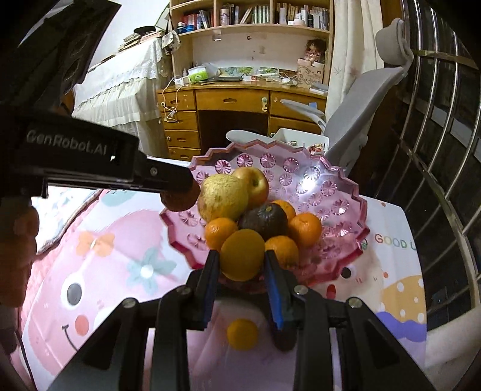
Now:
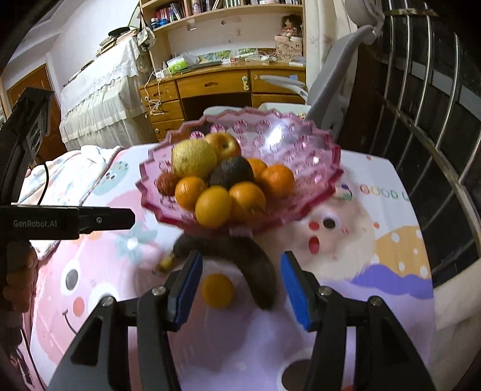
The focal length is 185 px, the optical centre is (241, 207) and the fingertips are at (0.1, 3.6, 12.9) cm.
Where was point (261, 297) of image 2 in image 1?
[281, 341]
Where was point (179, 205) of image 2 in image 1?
[208, 246]
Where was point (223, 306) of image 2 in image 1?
[247, 349]
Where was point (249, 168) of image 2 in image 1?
[286, 219]
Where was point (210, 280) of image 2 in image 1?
[238, 324]
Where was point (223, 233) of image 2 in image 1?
[255, 289]
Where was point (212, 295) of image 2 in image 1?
[238, 338]
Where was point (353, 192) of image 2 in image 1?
[368, 242]
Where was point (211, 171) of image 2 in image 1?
[243, 212]
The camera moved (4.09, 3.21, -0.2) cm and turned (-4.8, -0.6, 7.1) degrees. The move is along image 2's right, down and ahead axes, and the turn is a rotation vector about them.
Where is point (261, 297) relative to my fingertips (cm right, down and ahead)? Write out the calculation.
Match in image 1: (281, 341)
Lens distortion: too large to triangulate
Estimated depth ≈ 15.8 cm
Right of the camera ≈ 1.8 cm
Down from the camera ≈ 8.4 cm
Offset = (right, down, depth) − fingertips = (1.8, 8.4, 15.8) − (0.1, 3.6, 12.9) = (1.7, 4.8, 2.9) cm
If I closed now, would that point be between the fingertips? no
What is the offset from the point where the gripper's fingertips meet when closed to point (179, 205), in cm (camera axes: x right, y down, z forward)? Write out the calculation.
Match in image 1: (208, 246)
Lens distortion: small
Corrected for the turn = (208, 246) rotated by (4.8, 0.6, -7.1) degrees = (215, 234)
Parallax in x = 215 − 179 = 36 px
Pixels from centre = 215 − 241 = -26 px
Depth = (focal length × move right − pixels from centre × move ahead) ÷ parallax = (185 × 4.09 − (-26) × (-0.2)) ÷ 36 = (756.65 − 5.2) ÷ 36 = 751.45 ÷ 36 = 20.9 cm
Right of the camera ≈ -7.3 cm
Down from the camera ≈ -0.2 cm
Offset = (right, down, depth) − fingertips = (-7.3, -0.2, 20.9) − (0.1, 3.6, 12.9) = (-7.4, -3.8, 8.0) cm
If I closed now, would that point be between the fingertips? no
